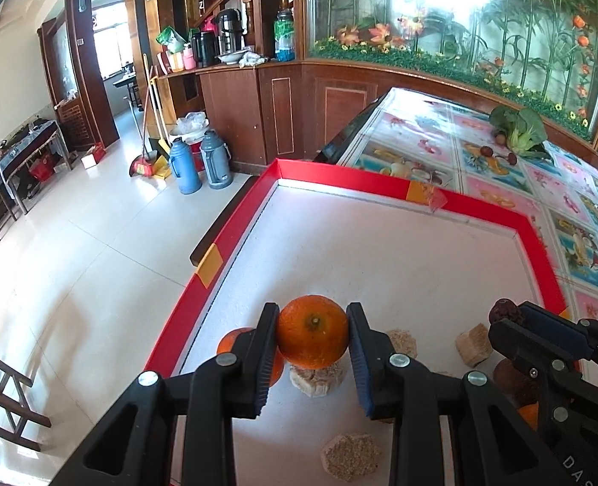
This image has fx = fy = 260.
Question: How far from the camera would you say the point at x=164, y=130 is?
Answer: ~1629 mm.

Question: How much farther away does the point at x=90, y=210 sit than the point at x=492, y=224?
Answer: ~1329 mm.

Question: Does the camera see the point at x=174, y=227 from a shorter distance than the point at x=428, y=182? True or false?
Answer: False.

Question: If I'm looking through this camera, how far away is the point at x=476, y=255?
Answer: ~188 mm.

